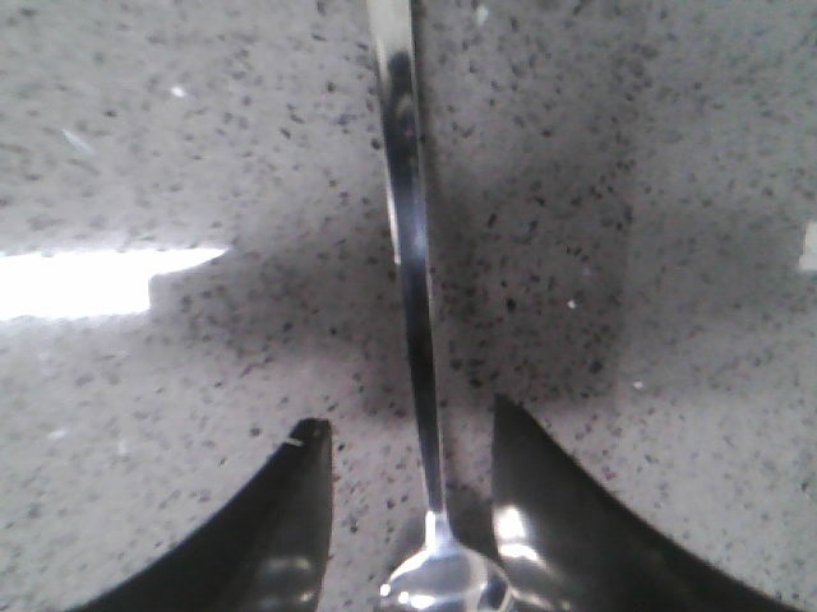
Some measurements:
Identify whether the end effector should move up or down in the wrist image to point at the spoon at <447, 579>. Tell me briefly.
Down, in its own frame.
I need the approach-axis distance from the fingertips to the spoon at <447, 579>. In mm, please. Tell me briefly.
Something like 32 mm.
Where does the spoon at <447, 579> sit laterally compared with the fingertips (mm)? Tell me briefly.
8 mm to the right, more or less.
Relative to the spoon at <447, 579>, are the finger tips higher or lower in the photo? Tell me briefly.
The finger tips are higher in the photo.
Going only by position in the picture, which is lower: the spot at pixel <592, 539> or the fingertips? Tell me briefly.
In the picture, the spot at pixel <592, 539> appears lower than the fingertips.
